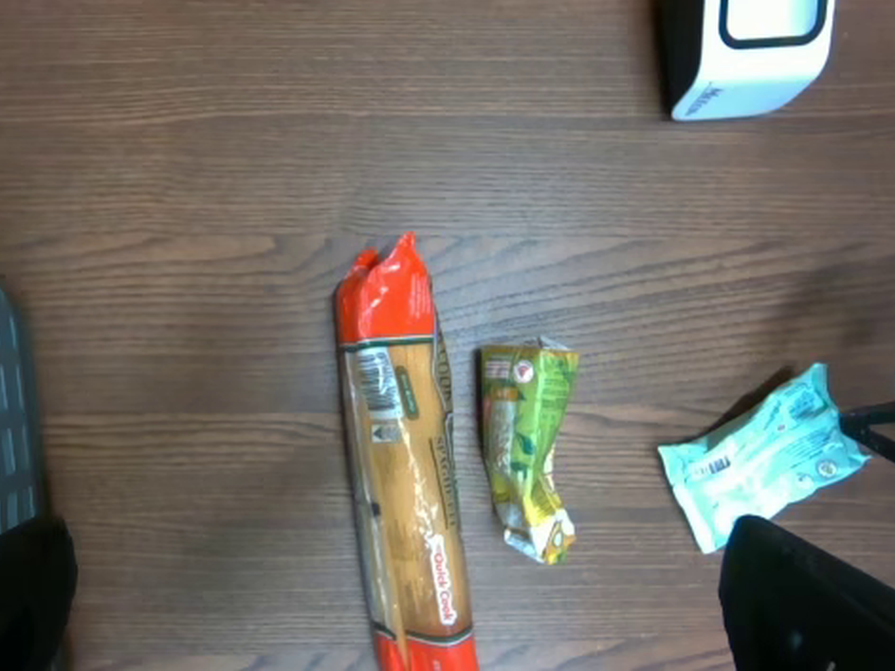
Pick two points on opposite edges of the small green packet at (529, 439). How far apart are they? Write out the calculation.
True size ≈ 13.2 cm
Edges: (529, 344), (529, 556)
Apparent size = 556 - 344 = 212 px
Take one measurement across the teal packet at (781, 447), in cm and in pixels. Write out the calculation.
True size ≈ 11.8 cm
Edges: (680, 502), (838, 417)
Apparent size = sqrt((838 - 680)^2 + (502 - 417)^2) = 179 px
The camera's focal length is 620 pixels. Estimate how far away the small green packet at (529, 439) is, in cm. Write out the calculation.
Distance from the camera = focal length * true size / apparent size = 620 * 13.2 / 212 = 38.6 cm
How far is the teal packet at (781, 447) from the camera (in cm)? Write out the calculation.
Distance from the camera = focal length * true size / apparent size = 620 * 11.8 / 179 = 40.9 cm
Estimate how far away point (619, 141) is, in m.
0.454
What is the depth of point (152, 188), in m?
0.428
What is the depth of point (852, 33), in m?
0.473
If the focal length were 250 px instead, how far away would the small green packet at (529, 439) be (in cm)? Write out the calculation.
Distance from the camera = focal length * true size / apparent size = 250 * 13.2 / 212 = 15.6 cm
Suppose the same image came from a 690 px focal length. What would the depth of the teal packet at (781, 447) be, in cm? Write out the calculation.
Distance from the camera = focal length * true size / apparent size = 690 * 11.8 / 179 = 45.5 cm
